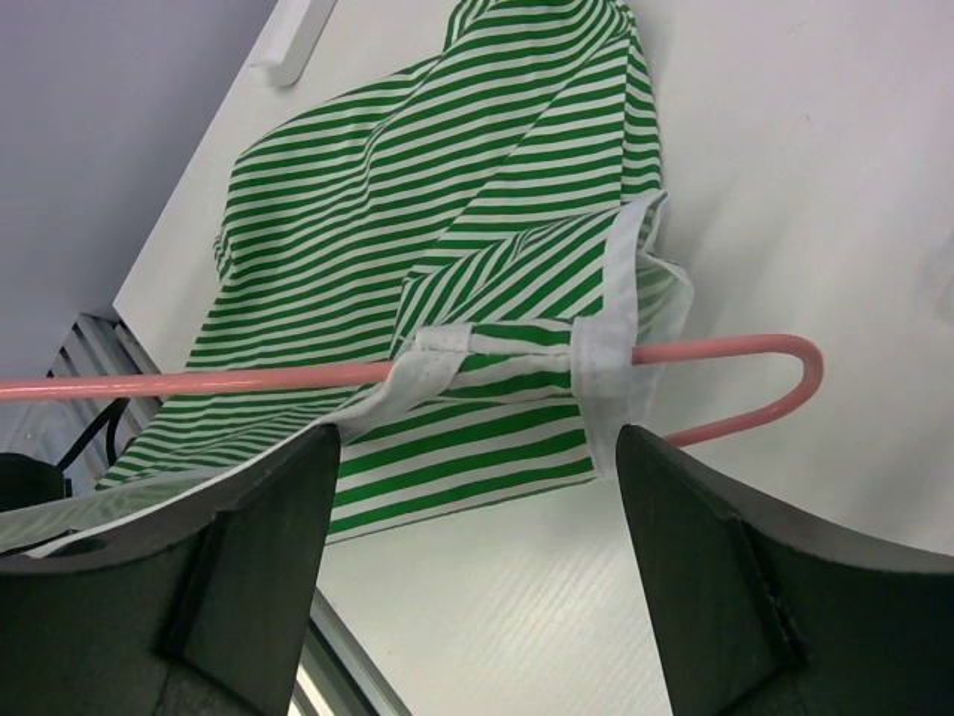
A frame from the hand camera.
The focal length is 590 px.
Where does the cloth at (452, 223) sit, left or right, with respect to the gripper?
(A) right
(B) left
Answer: B
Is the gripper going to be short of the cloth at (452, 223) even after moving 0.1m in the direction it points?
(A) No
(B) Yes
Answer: B
